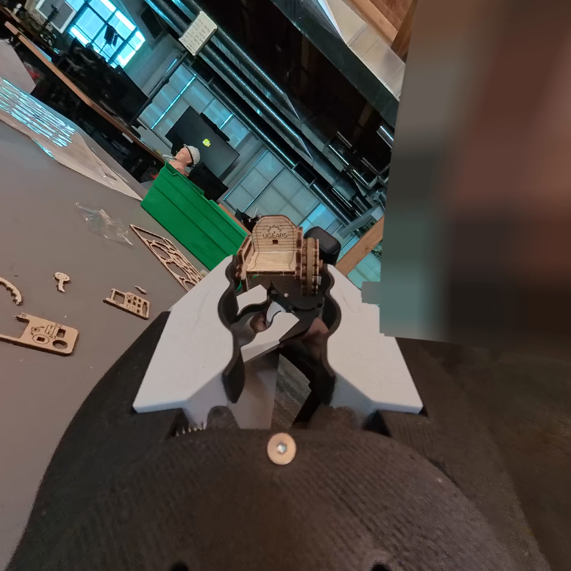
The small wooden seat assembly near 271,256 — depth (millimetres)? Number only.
138
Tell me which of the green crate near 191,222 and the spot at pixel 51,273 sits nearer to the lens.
spot at pixel 51,273
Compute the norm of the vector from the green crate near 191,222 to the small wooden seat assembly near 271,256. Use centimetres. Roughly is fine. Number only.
41
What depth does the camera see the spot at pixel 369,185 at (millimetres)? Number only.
4171
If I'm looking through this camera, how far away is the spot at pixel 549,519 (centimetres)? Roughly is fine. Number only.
13
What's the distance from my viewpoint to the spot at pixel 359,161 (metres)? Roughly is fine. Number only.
4.26
